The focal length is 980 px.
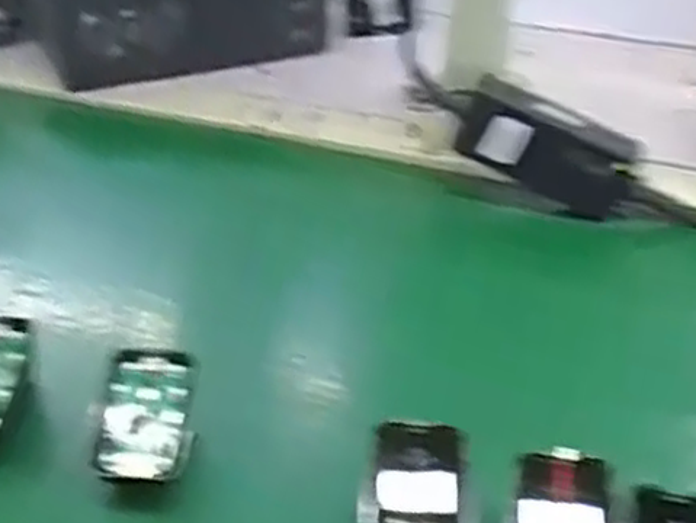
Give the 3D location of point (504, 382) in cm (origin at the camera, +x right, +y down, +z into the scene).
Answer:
(12.5, 9.7, 78.8)

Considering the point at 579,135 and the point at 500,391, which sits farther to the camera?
the point at 500,391

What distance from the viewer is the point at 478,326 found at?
79.0 cm

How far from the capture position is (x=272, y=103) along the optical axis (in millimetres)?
790

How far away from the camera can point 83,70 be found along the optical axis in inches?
30.73

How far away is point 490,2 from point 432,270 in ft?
0.729

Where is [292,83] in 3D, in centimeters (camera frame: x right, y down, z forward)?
(-4.5, -14.5, 80.2)

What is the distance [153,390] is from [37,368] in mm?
70

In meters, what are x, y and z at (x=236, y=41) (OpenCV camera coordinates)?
(-0.095, -0.186, 0.829)

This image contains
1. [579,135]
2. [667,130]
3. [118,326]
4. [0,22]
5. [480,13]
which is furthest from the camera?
[0,22]

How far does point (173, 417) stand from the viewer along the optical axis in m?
0.465

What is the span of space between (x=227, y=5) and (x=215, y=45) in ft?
0.140

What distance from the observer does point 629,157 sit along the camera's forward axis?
2.091ft

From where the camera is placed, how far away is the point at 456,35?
0.696 metres

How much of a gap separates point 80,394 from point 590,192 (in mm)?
349

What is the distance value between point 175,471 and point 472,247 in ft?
1.313

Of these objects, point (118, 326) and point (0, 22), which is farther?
point (0, 22)

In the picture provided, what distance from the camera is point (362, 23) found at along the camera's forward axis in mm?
929

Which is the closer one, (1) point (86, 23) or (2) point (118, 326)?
(2) point (118, 326)

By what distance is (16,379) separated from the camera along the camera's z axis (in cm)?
49.0

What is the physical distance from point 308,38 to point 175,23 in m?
0.121

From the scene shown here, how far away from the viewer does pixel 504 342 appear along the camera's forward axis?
2.576 feet

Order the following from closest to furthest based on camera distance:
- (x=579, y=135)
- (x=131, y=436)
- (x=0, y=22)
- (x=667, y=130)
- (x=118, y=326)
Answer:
(x=131, y=436), (x=118, y=326), (x=579, y=135), (x=667, y=130), (x=0, y=22)
